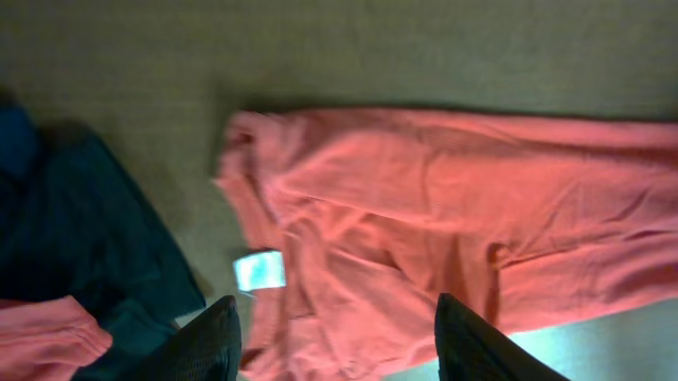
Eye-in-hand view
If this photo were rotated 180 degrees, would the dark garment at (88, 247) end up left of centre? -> No
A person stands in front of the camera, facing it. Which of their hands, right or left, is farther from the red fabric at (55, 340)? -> Left
